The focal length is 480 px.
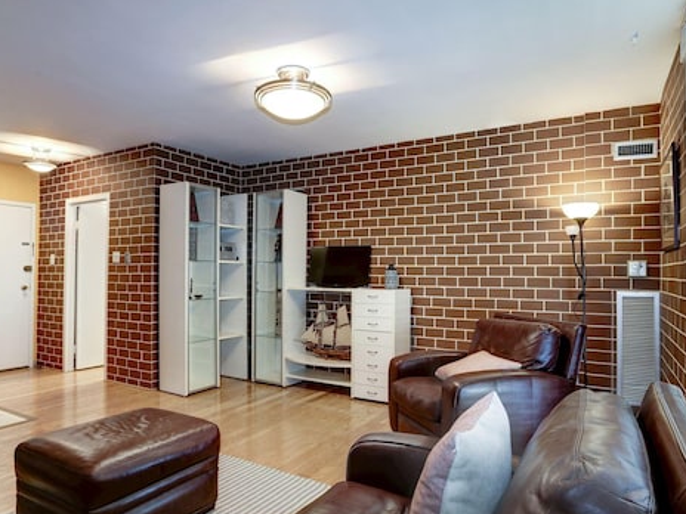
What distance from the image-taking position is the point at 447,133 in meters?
4.35

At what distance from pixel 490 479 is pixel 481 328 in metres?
2.45

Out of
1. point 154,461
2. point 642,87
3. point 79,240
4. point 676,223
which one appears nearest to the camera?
point 154,461

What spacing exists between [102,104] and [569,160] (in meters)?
3.65

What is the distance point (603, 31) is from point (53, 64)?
124 inches

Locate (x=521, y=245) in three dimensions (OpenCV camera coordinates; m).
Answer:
(1.50, -0.09, 4.05)

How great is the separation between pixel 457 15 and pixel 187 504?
2653 millimetres

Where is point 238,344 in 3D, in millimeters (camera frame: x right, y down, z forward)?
(-1152, 974, 5236)

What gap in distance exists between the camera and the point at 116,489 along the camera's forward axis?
179cm

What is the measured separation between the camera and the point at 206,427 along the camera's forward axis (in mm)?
2242

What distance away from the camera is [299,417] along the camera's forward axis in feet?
12.5

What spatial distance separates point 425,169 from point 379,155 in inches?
20.3

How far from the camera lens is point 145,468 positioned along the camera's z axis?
1.89 meters

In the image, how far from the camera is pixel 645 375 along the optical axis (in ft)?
10.8

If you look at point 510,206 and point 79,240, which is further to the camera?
point 79,240

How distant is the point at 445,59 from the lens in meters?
2.89

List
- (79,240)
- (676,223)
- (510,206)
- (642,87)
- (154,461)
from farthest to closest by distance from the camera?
(79,240) → (510,206) → (642,87) → (676,223) → (154,461)

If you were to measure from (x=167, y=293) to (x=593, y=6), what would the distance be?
396cm

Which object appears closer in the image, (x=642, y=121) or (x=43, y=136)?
(x=642, y=121)

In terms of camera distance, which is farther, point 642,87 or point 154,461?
point 642,87

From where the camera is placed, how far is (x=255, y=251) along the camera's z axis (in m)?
5.06

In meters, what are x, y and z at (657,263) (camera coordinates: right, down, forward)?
(2.31, 0.05, 3.55)

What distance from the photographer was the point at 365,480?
5.69ft
